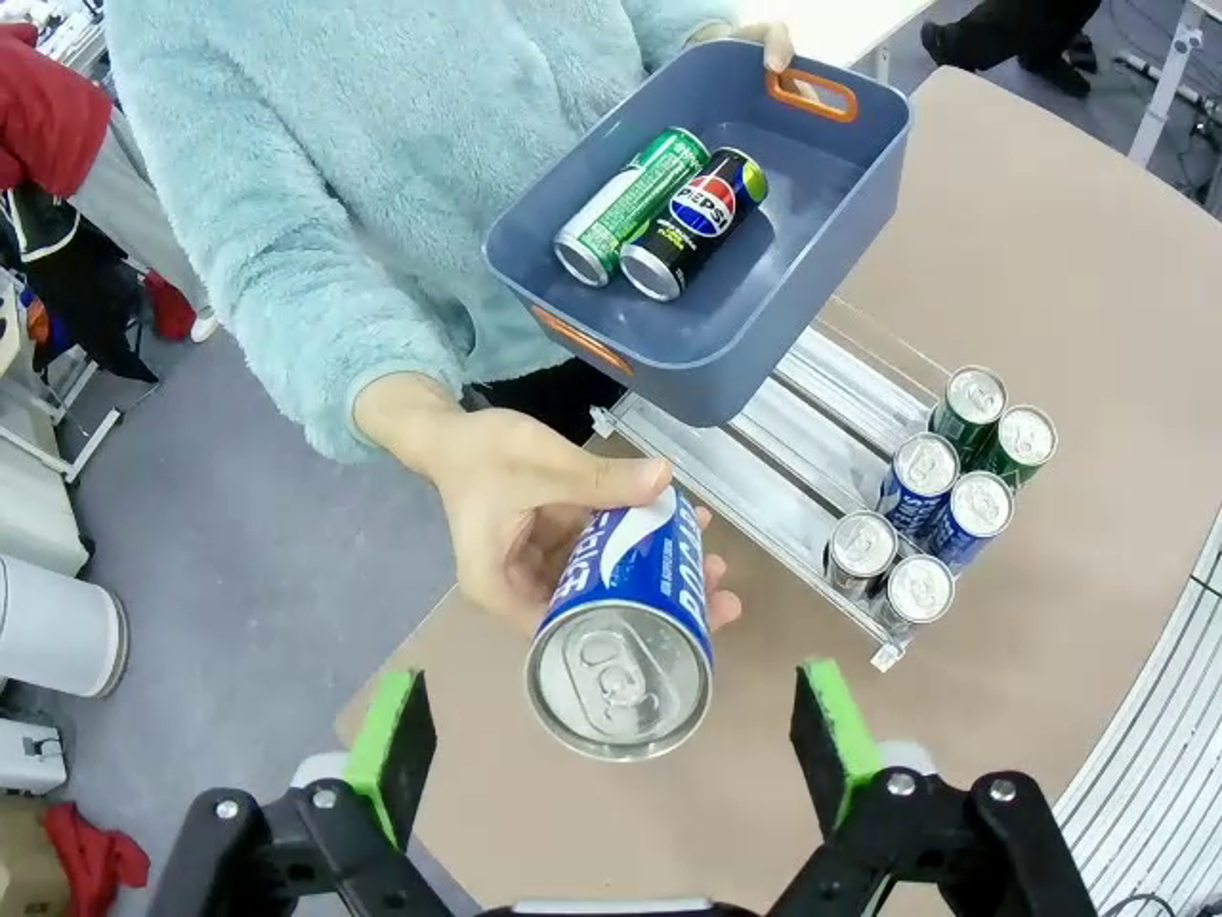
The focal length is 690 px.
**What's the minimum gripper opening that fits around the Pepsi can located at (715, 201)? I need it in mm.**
I'd say 46 mm.

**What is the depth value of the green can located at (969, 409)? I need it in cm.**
That's 49.5 cm.

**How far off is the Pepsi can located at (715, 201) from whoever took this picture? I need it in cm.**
I'd estimate 44.6 cm.

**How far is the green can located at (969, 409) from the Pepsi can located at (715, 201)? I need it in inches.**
I'd say 10.1 in.

